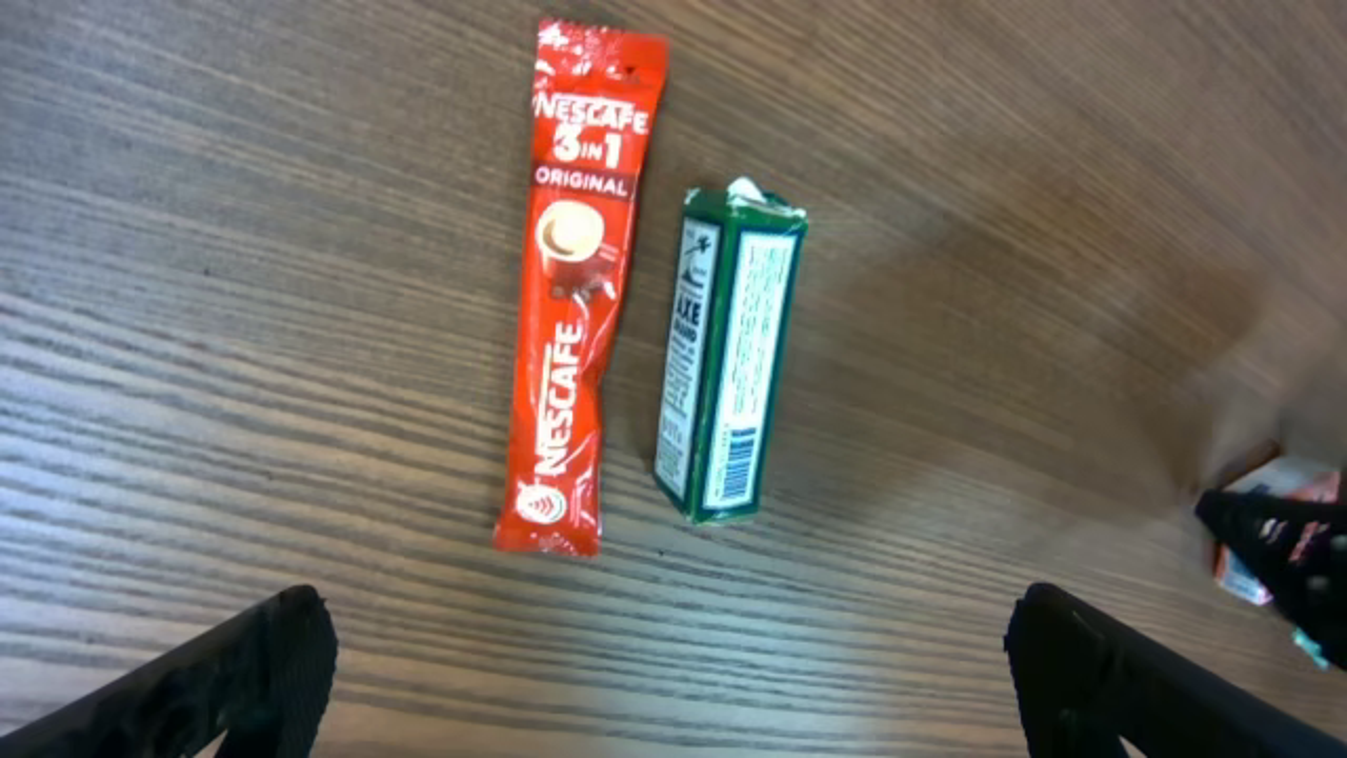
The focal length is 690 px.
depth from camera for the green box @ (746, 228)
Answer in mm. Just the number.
182

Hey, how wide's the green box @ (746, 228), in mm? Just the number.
34

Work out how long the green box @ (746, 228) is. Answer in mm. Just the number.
100

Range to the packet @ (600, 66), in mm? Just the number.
181

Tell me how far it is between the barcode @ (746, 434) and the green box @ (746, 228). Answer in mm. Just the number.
61

